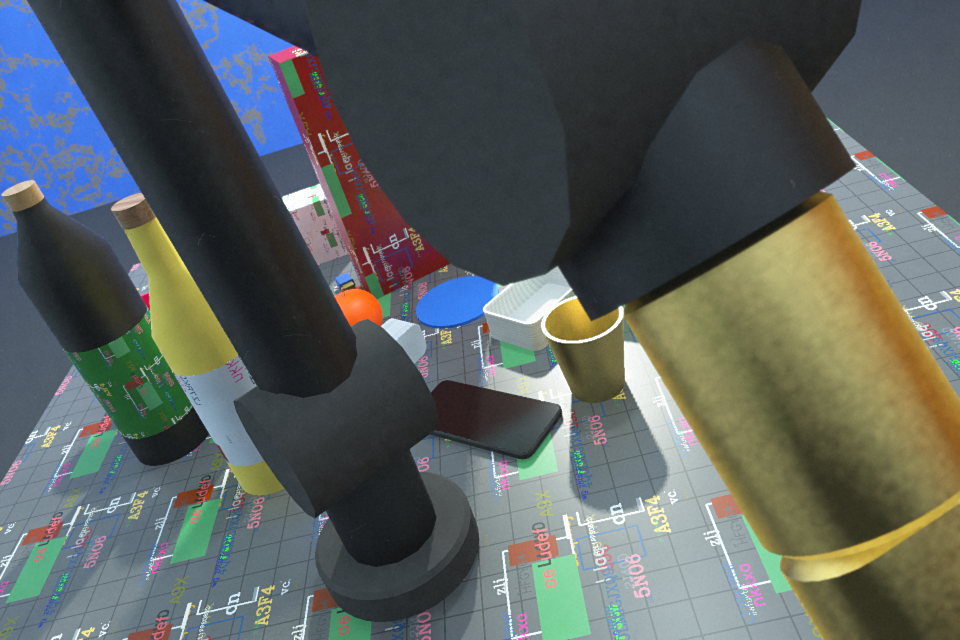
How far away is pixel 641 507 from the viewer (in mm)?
654

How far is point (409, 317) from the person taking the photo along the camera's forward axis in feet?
3.24

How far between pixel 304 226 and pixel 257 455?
455 millimetres

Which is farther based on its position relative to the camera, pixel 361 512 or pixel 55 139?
pixel 55 139

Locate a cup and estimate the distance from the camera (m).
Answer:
(588, 358), 0.732 m

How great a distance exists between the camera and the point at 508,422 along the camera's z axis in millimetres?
769

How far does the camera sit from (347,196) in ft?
3.18

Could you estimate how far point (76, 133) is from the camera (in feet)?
11.66

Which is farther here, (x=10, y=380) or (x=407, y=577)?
(x=10, y=380)

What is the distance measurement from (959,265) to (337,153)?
66.2 cm

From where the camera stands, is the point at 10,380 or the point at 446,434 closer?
the point at 446,434

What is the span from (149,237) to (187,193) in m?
0.19

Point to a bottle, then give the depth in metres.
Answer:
[102,327], 0.783 metres

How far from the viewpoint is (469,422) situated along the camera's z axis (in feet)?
2.57

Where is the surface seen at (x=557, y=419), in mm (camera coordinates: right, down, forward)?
(72, 93, 761)

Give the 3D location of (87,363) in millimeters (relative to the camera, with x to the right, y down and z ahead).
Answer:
(-383, 42, 799)

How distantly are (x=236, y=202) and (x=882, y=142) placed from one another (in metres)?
2.27

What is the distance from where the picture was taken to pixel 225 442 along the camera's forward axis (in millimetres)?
754

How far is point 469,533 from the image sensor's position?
64.3 cm
